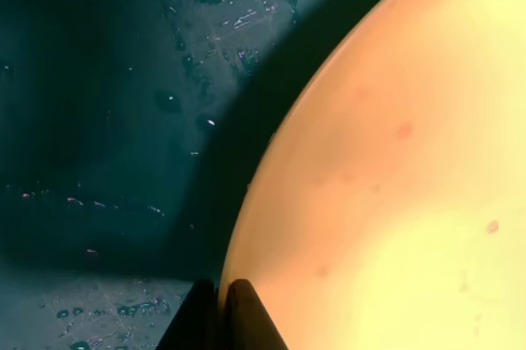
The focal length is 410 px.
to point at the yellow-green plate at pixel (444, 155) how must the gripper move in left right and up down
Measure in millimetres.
right: 66 millimeters / up: 21 millimeters
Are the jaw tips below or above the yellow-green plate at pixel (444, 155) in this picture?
below
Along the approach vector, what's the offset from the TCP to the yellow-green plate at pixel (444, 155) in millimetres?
about 35 millimeters
